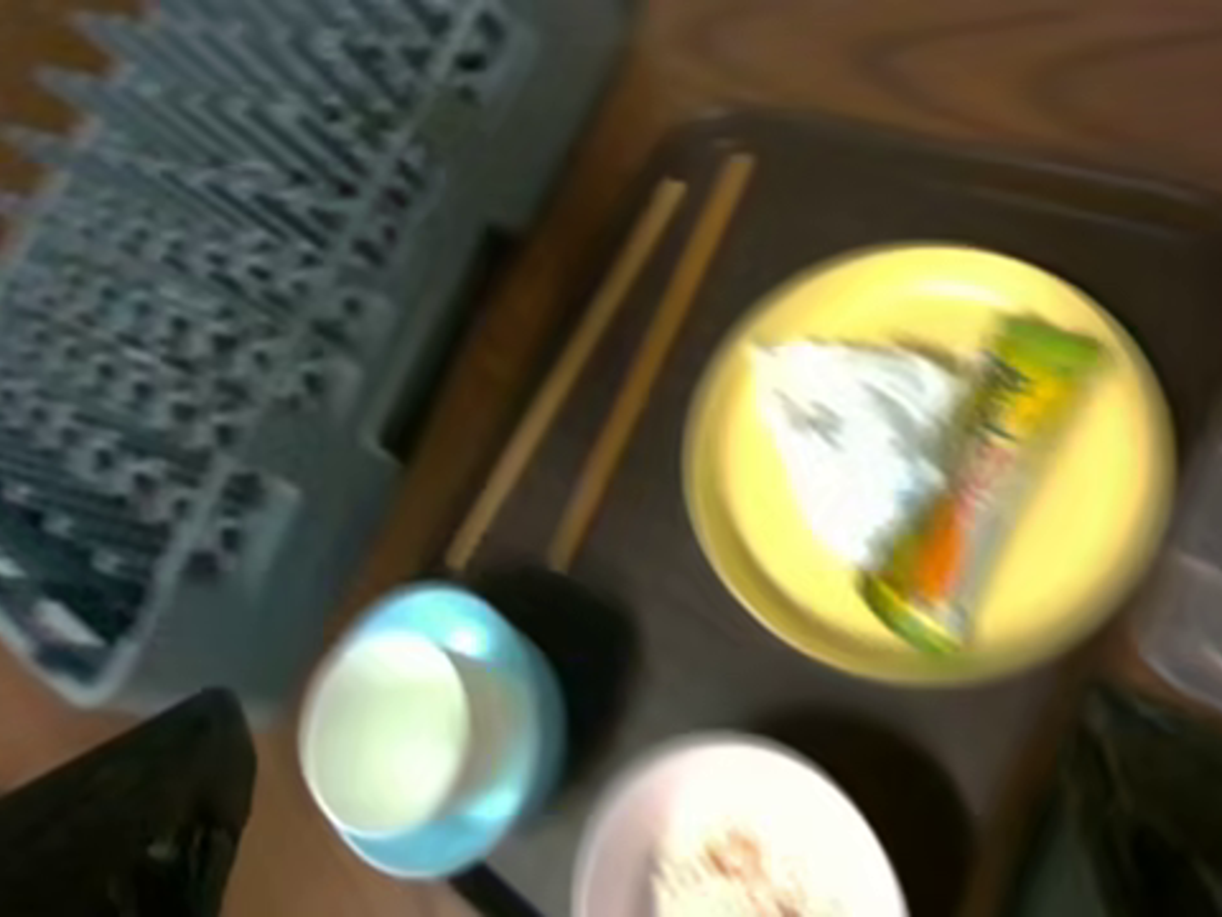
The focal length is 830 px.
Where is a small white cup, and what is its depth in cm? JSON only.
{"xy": [408, 729], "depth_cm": 31.3}
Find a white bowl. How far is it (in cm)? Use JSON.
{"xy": [719, 780], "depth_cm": 32.3}
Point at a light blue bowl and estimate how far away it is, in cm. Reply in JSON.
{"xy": [436, 612], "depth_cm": 37.4}
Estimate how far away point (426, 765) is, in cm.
30.5
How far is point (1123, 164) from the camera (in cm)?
35.0
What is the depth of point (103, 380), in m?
0.594
